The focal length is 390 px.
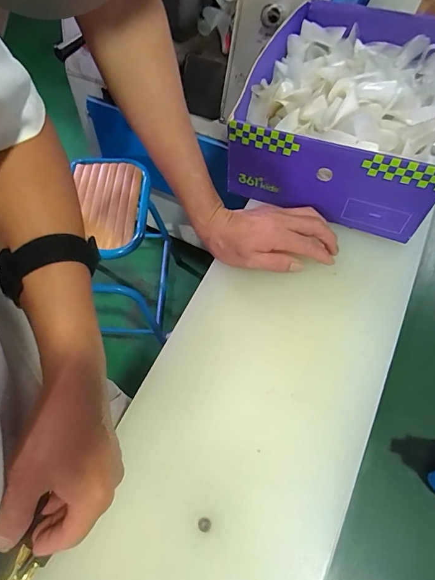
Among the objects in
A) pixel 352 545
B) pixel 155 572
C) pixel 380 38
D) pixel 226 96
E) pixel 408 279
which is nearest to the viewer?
pixel 155 572

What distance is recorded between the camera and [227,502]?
367 millimetres

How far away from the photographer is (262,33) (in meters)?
0.81

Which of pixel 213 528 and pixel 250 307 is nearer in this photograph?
pixel 213 528

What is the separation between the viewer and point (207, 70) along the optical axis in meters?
0.87

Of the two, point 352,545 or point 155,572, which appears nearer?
point 155,572

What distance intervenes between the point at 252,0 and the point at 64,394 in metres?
0.85

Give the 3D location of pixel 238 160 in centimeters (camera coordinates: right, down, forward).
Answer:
(2.5, -17.1, 53.3)

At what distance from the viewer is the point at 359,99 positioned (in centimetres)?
54.1

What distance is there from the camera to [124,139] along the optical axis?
104.2 centimetres

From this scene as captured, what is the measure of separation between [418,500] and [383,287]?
0.23 metres

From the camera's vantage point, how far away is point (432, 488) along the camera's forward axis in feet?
1.39

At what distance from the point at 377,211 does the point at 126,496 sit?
435 mm

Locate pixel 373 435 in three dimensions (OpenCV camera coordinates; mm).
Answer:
(175, 167, 446)

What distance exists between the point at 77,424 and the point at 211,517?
201 millimetres

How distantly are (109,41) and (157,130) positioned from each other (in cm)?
9.8

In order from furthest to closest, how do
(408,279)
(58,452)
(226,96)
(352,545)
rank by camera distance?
(226,96) → (408,279) → (352,545) → (58,452)

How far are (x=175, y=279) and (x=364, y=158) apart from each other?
983mm

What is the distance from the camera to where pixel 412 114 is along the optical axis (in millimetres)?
507

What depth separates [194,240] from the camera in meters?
1.34

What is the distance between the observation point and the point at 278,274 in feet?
1.63

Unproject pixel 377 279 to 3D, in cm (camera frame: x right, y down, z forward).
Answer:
(19.1, -1.1, 49.0)

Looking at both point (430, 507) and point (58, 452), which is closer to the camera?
point (58, 452)
